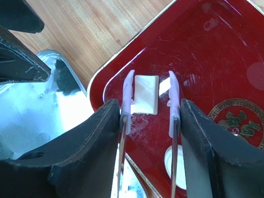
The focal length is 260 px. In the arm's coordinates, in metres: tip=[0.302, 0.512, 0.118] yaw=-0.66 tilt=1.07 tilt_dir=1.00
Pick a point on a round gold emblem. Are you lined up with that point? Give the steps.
Round gold emblem: at (239, 121)
Spot straight below the gripper: (164, 113)
Offset right in the image: about 0.065 m
Offset up in the image: about -0.009 m
Image right, in the arm's axes = (cos(yaw), sin(yaw)) = (cos(-0.66), sin(-0.66)) = (0.790, -0.613)
Image up, in the arm's axes = (-sin(yaw), cos(yaw)) = (0.613, 0.790)
Move = offset right * image right + offset up * image up = 0.065 * (0.790, -0.613) + (-0.009) * (0.613, 0.790) = (0.046, -0.047) m
Target = tip + move = (0.302, 0.512) + (0.046, -0.047) = (0.348, 0.465) m
Distance to move = sqrt(0.046^2 + (-0.047)^2) = 0.066 m
Lined up (within 0.02 m)? 0.066 >= 0.02, so no
